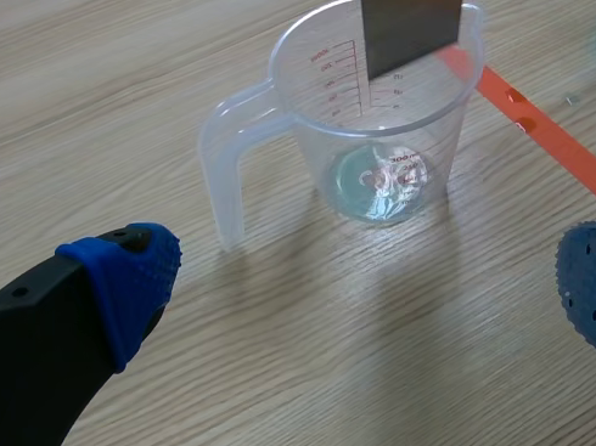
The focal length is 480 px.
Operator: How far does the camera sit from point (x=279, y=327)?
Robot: ~244 mm
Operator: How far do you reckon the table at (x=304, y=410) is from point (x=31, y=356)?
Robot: ~165 mm
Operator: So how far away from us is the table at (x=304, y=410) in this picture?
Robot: ~220 mm
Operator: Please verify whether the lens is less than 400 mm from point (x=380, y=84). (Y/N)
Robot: Y
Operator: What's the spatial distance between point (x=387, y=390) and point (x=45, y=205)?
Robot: ~244 mm
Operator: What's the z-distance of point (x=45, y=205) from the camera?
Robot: ~318 mm
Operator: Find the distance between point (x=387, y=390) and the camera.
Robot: ~218 mm
